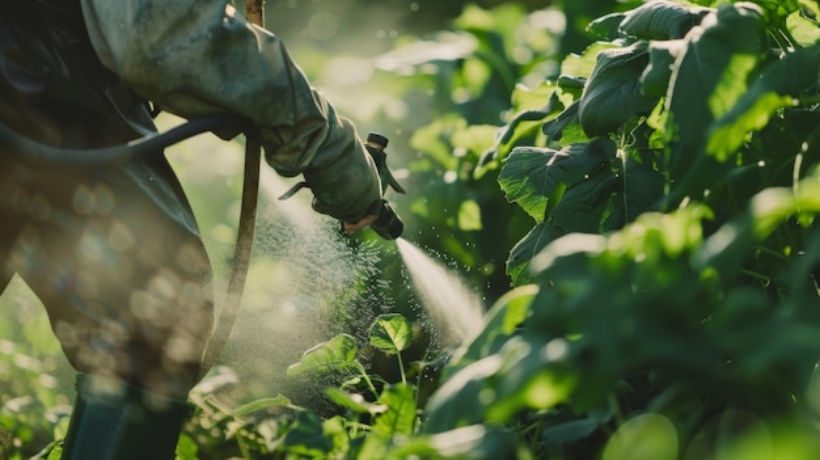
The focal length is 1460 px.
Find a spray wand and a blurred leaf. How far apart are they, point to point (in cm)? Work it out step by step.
Spray wand: at (380, 207), depth ≈ 215.2 cm
Blurred leaf: at (261, 405), depth ≈ 209.0 cm
Offset across the image ≈ 33.0 cm
Depth offset = 215.2 - 209.0 = 6.2 cm
Distance = √(offset across the image² + depth offset²) = √(33.0² + 6.2²) = 33.6 cm
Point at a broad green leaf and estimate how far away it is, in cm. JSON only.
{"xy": [550, 173], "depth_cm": 203.9}
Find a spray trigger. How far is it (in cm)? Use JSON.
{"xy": [381, 161], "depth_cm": 222.0}
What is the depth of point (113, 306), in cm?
198.8
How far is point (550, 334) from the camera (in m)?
1.474
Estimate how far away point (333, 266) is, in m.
2.522
